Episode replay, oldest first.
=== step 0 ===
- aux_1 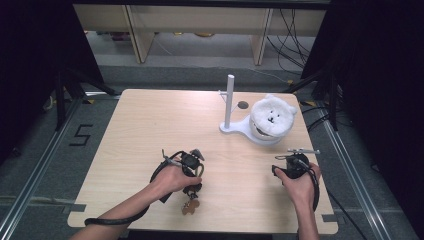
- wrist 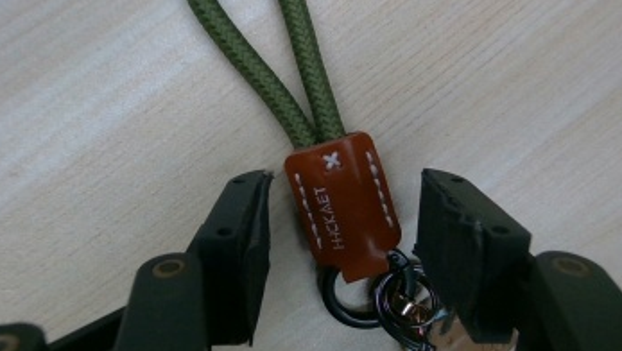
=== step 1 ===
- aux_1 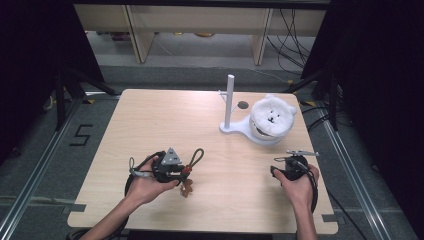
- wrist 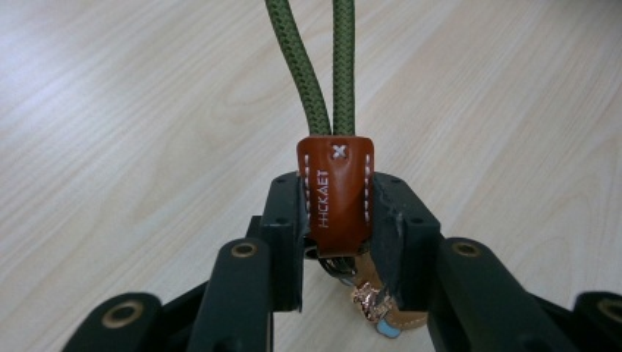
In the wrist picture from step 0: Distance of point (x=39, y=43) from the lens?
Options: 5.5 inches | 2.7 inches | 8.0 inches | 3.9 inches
3.9 inches
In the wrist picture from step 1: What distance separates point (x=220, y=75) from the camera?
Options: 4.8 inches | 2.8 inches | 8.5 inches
8.5 inches
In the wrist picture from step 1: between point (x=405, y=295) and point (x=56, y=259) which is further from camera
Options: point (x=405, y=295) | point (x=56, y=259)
point (x=56, y=259)
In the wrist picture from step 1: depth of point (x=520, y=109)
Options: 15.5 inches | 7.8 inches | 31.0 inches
7.8 inches
